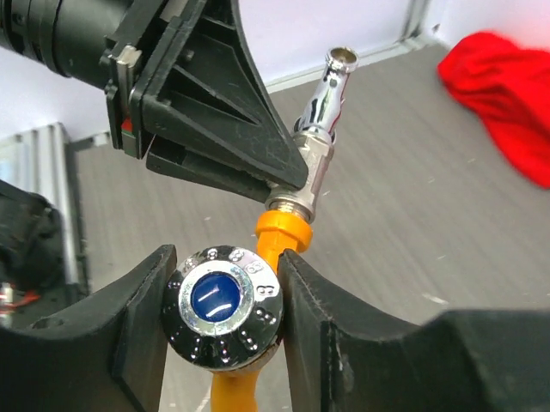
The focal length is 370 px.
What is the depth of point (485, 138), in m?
0.539
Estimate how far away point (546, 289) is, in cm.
40.0
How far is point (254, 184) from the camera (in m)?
0.193
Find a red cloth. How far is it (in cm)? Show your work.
Location: (532, 94)
Endpoints: (507, 158), (546, 51)
Apparent span = sqrt((546 - 507)^2 + (158 - 51)^2) = 114 px
True span ≈ 14.9 cm
Depth = focal length * true span / apparent span = 370 * 14.9 / 114 = 48.4 cm
